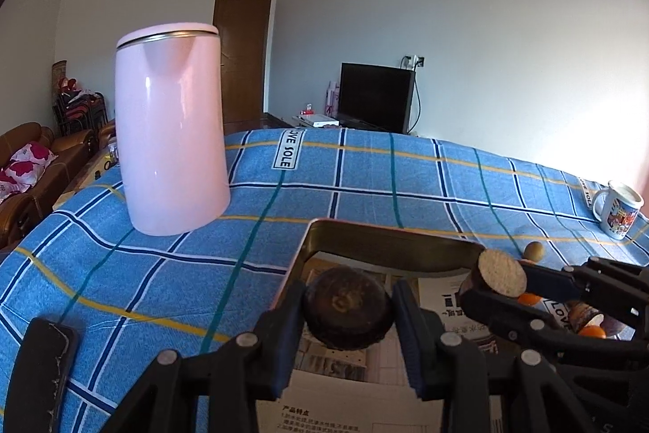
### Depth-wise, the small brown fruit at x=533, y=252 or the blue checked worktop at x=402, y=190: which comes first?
small brown fruit

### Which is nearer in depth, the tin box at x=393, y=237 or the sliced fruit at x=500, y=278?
sliced fruit

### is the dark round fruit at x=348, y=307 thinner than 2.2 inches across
Yes.

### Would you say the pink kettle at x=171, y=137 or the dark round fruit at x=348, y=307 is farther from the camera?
pink kettle

